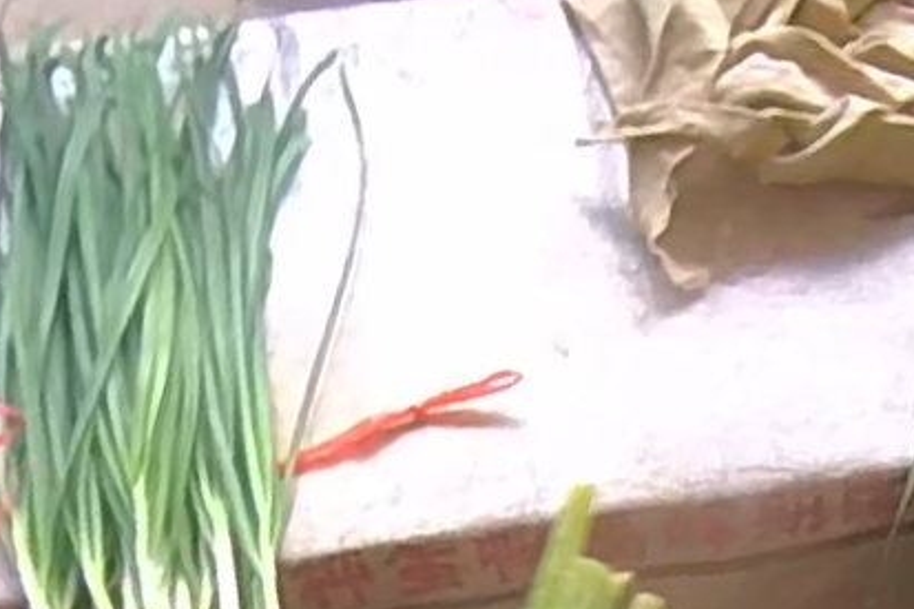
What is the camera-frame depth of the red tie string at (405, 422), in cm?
54.9
